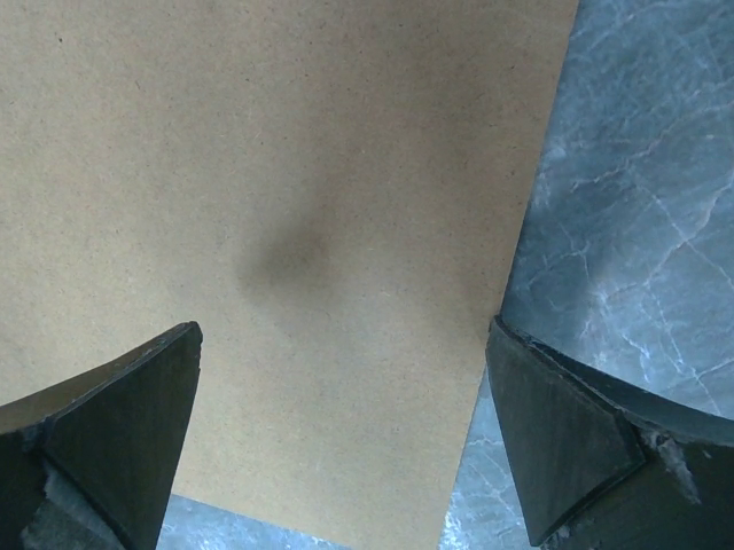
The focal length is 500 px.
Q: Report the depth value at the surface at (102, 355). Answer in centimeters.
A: 19 cm
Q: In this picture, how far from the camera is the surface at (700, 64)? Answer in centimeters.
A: 12 cm
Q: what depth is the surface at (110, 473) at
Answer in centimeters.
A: 9 cm
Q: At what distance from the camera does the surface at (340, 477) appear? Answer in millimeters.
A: 190 mm
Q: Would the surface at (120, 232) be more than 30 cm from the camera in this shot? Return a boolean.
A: False
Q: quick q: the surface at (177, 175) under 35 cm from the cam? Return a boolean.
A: True
